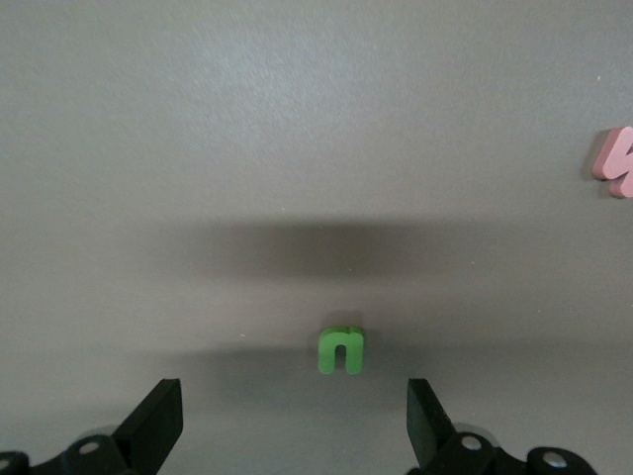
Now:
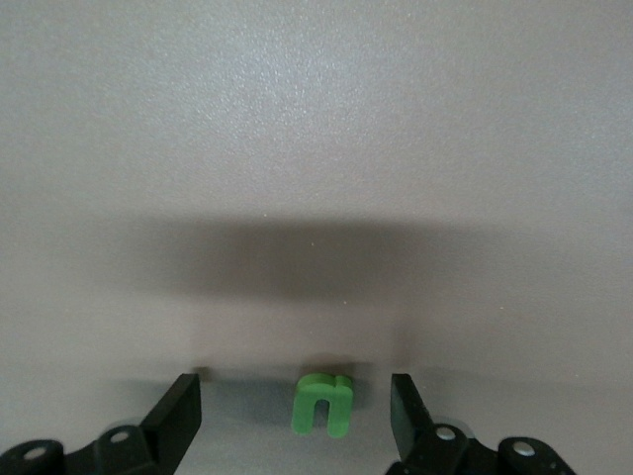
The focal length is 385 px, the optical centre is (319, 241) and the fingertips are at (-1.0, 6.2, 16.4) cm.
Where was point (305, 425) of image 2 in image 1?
[329, 366]
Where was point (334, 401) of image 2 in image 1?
[350, 345]
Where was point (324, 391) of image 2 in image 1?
[341, 338]
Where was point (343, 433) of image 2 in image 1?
[359, 370]
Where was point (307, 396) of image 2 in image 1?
[329, 343]
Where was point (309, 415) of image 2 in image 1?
[331, 358]
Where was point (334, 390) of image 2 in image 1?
[349, 337]
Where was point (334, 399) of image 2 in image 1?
[349, 344]
